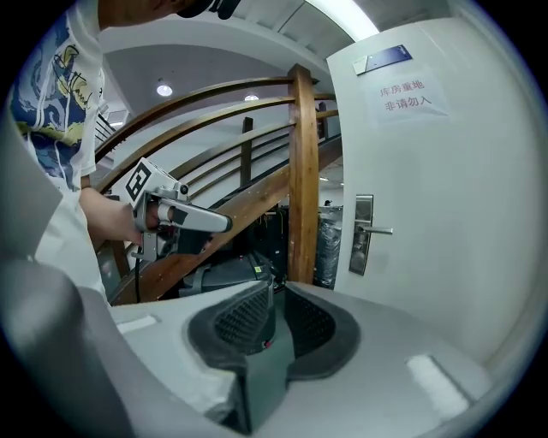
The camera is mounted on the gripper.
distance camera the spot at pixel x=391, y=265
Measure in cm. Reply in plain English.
The camera is separated from the spot at pixel x=391, y=265 by 35.4 centimetres.
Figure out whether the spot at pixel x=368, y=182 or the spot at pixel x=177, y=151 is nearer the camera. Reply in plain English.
Measured from the camera, the closer of the spot at pixel x=177, y=151 and the spot at pixel x=368, y=182 is the spot at pixel x=368, y=182.
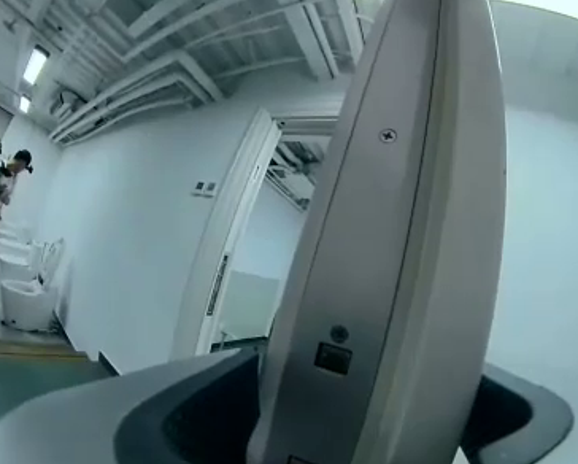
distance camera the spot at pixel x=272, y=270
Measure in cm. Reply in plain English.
The camera is separated from the spot at pixel x=272, y=270 by 274.3 centimetres.
